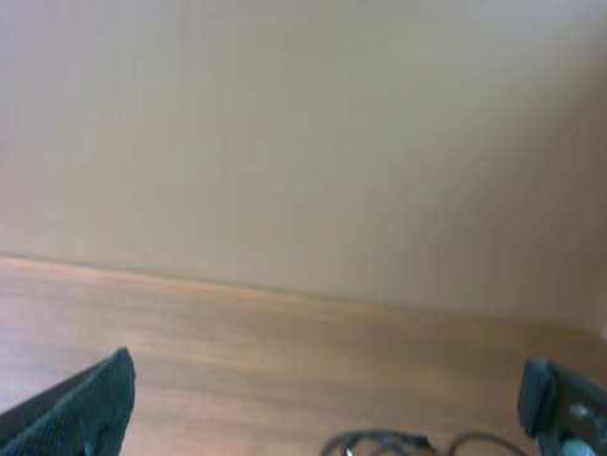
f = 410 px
How far are the spot at pixel (310,270) and the spot at pixel (17,63) from each other in mm? No need to be exact.
526mm
I'm trying to figure out if the spot at pixel (310,270) or the spot at pixel (387,120) is closer to the camera. Which?
the spot at pixel (387,120)
Distance from camera to the spot at pixel (378,84): does it exceed 400mm?
yes
Quick one: depth of the spot at pixel (338,157) in mm? No need to be exact.
617mm
What depth would a depth sensor at the camera report for the spot at pixel (132,223) in mm? No need to be exact.
707mm
Say the depth of the spot at pixel (17,63). Give it in mm. No need to be exact.
598mm
How far does the camera sit from the spot at pixel (564,95) in mm? No need to be exact.
541mm
